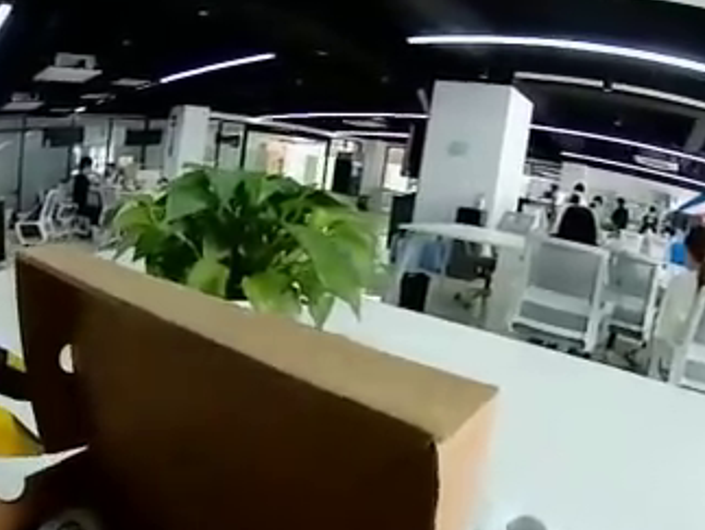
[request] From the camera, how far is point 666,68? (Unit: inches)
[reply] That's 140.9 inches.
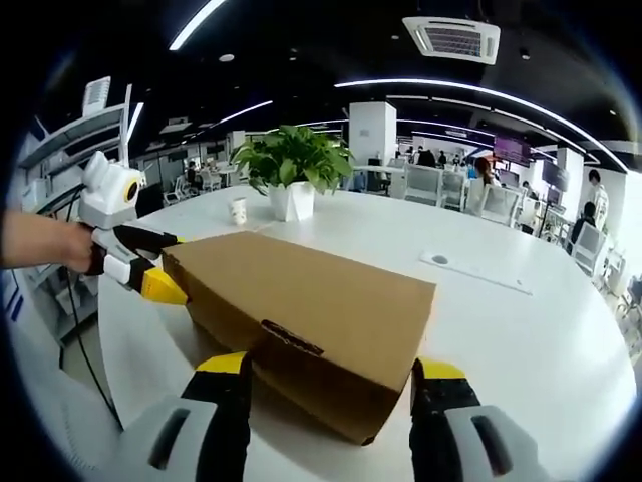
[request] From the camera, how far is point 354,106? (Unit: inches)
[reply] That's 157.5 inches.
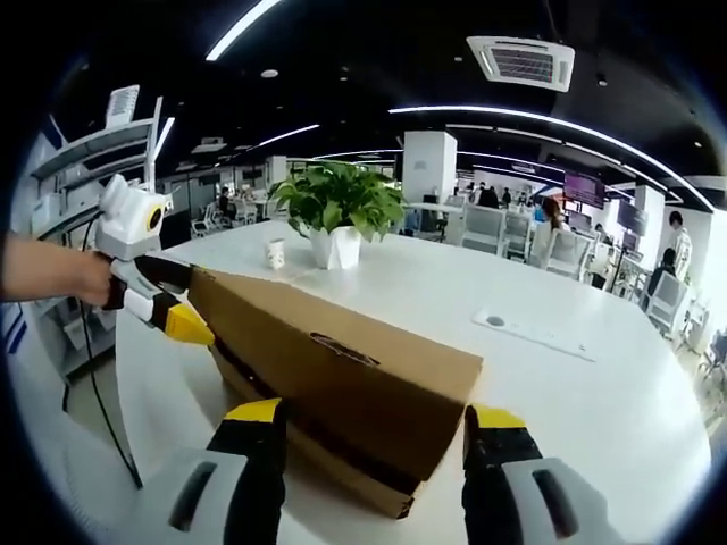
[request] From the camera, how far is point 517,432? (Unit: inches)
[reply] That's 2.8 inches.
